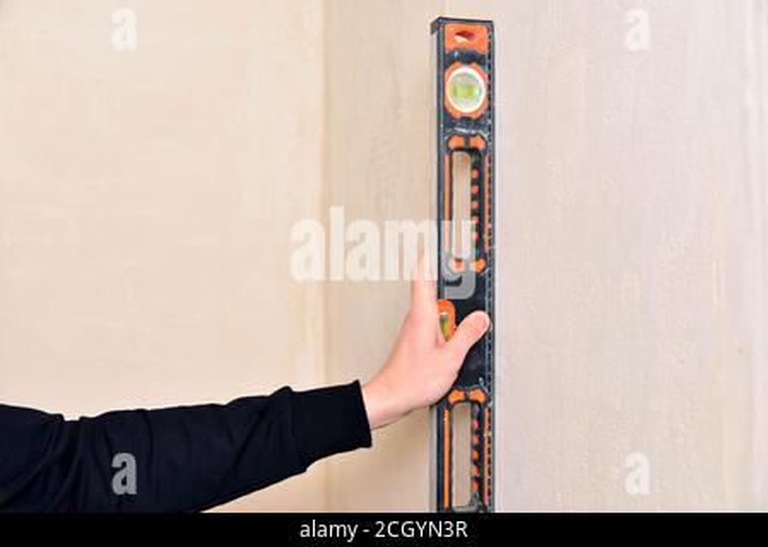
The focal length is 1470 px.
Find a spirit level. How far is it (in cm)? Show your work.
Location: (479, 260)
Edges: (462, 21), (466, 510)
Size in pixels = sqrt((466 - 462)^2 + (510 - 21)^2) = 489 px
True size ≈ 52.3 cm
Depth = focal length * true size / size in pixels = 1470 * 52.3 / 489 = 157.2 cm
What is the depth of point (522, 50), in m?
1.546
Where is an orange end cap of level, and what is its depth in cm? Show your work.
Location: (466, 36)
Edges: (445, 35), (486, 38)
Size in pixels = sqrt((486 - 445)^2 + (38 - 35)^2) = 41 px
True size ≈ 4.4 cm
Depth = focal length * true size / size in pixels = 1470 * 4.4 / 41 = 157.8 cm
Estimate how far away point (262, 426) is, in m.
1.522
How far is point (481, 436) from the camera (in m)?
1.581
